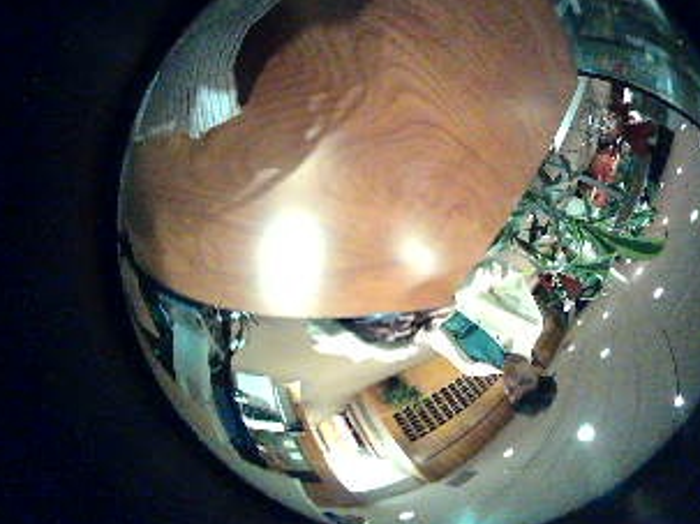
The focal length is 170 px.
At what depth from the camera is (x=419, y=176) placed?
142 millimetres

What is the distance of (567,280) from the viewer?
79.5cm

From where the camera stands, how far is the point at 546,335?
3.518 m

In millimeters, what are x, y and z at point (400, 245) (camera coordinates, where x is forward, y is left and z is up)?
(198, -58, 18)

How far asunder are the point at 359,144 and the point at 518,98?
207 millimetres

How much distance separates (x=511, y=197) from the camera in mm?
179

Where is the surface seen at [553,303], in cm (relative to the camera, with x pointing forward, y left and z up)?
(349.3, -707.7, -221.7)

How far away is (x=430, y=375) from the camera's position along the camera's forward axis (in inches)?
160.93

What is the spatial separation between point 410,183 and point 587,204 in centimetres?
46.1

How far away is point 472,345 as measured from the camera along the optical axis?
2.026ft

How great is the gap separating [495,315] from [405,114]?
741 mm

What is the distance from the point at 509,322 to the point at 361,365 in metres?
2.826

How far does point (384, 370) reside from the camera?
3480 mm

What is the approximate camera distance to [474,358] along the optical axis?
0.623 m

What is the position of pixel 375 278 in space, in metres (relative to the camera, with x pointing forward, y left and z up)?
(0.225, -0.031, -0.021)

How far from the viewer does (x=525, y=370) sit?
405 millimetres

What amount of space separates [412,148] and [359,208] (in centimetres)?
7.2

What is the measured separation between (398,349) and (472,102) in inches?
23.92

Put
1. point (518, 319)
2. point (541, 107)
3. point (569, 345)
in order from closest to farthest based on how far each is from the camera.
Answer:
point (541, 107) → point (518, 319) → point (569, 345)

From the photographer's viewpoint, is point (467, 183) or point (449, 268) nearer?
point (467, 183)

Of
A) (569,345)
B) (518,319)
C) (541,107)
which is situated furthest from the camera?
(569,345)

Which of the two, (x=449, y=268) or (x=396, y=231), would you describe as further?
(x=449, y=268)
